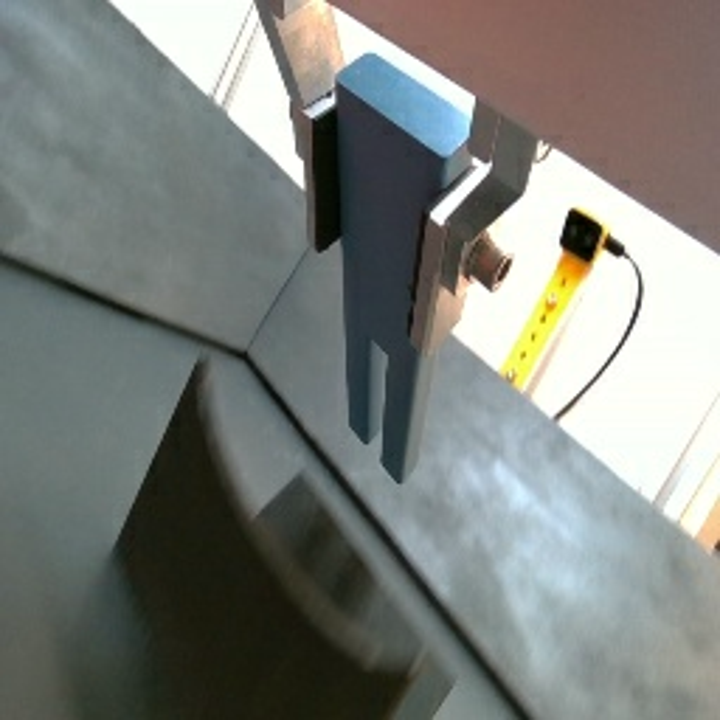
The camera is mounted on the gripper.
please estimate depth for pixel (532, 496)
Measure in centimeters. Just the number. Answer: 38.8
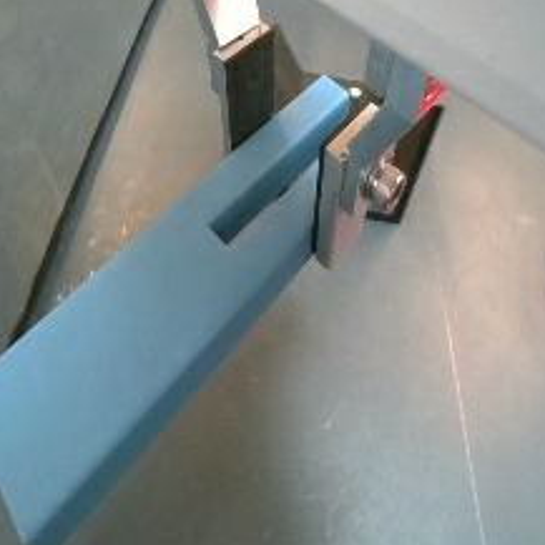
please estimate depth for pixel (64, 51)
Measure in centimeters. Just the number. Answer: 27.8
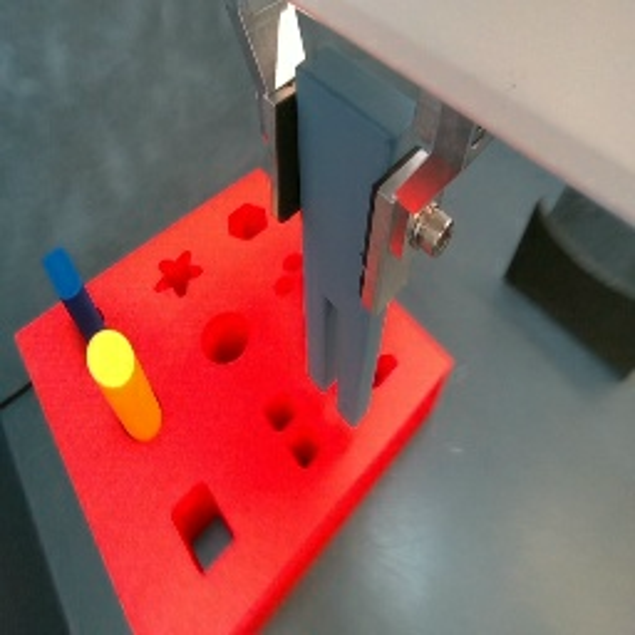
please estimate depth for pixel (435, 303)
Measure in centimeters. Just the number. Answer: 36.9
